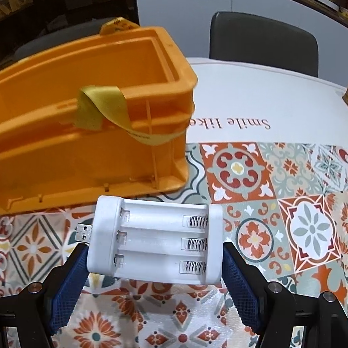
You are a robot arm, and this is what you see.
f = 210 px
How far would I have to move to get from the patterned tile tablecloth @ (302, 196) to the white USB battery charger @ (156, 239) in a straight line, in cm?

about 24.2 centimetres

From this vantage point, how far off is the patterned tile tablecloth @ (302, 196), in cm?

about 23.8 centimetres

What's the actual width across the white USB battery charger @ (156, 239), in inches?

about 1.8 inches

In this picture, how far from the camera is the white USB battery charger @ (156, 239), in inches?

about 4.5 inches

